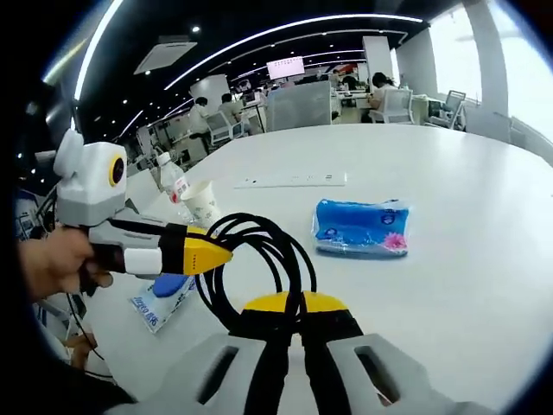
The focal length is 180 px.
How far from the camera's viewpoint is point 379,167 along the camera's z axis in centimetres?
43.8

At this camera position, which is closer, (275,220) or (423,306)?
(423,306)

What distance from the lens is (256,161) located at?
0.64 m

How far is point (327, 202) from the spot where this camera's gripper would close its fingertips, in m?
0.15

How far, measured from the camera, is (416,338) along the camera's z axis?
0.431 ft

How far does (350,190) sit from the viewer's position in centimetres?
37.7

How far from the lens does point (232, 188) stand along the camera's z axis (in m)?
0.50

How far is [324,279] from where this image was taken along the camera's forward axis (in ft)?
0.75

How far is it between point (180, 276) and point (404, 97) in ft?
8.82

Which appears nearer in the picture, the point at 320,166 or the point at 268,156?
the point at 320,166

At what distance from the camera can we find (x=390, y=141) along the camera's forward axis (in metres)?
0.58

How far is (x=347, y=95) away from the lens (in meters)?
2.55

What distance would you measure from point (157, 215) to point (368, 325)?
2.054 feet

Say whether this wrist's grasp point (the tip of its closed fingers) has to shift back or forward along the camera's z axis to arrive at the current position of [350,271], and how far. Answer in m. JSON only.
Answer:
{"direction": "forward", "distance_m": 0.102}

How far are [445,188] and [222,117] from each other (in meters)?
3.11

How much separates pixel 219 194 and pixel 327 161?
0.33 meters

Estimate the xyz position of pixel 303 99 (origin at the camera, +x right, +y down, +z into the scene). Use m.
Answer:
(0.081, -0.643, 0.920)

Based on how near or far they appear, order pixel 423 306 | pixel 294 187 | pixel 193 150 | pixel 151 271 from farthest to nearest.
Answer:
pixel 193 150
pixel 294 187
pixel 423 306
pixel 151 271

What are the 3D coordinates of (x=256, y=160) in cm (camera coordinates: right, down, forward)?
(-12.2, -18.3, 64.2)

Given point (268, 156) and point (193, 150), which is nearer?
point (268, 156)

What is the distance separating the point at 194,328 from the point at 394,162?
1.928 feet

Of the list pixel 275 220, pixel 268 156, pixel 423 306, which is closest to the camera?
pixel 423 306

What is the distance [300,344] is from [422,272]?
0.612 feet

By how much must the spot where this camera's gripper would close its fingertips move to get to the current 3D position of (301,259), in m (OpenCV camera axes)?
(0.006, 0.017, 0.134)

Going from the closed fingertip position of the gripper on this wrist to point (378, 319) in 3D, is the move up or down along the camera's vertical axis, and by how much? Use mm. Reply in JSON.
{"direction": "down", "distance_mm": 72}

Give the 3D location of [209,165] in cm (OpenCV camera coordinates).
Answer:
(-36.1, -20.2, 74.8)

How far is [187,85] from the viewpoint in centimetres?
378.6
